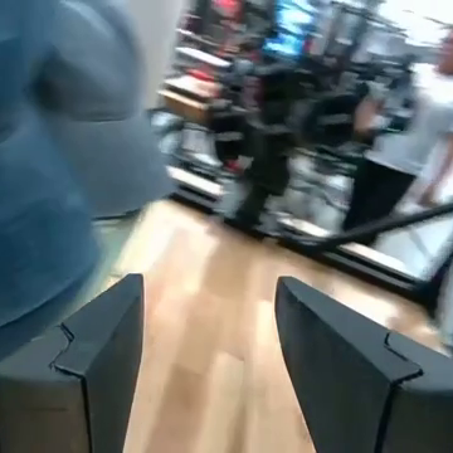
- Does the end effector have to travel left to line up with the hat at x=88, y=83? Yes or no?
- Yes.
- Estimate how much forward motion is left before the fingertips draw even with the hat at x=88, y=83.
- 23.2 centimeters ahead.
